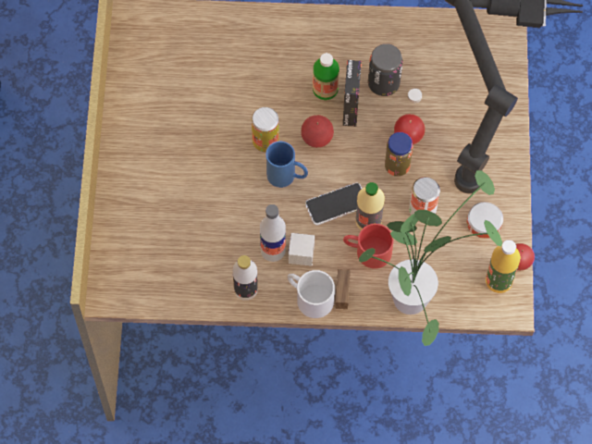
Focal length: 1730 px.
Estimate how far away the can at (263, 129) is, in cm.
436.0
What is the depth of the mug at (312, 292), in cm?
409.9
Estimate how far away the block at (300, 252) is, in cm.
423.6
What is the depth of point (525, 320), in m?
4.099
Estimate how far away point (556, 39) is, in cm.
531.3
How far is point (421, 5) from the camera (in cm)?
536.2
